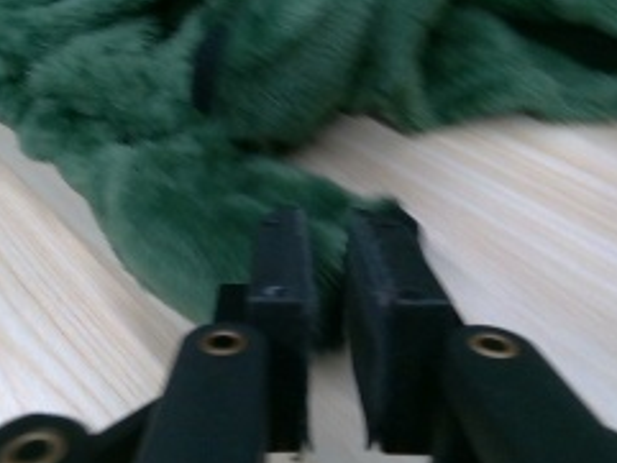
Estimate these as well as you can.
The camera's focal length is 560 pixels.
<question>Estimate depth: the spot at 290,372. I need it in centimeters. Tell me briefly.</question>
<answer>Somewhere near 7.6cm.</answer>
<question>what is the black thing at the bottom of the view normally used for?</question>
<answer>it's a gripper, used for grabbing and holding things.</answer>
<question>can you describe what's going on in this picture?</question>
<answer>a black two-fingered gripper is reaching down toward a crumpled, fuzzy green piece of fabric. the fabric is bunched up on a pale surface with a streaky wood-like grain. the picture is a bit blurry.</answer>
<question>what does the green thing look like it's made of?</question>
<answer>it looks like a soft, plush fabric, something like fleece or faux fur.</answer>
